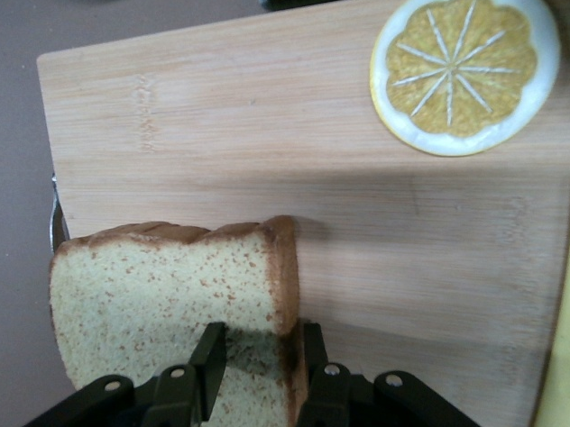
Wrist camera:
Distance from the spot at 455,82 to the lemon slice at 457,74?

0.003m

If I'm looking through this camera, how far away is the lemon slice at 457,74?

0.118m

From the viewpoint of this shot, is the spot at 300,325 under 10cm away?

no

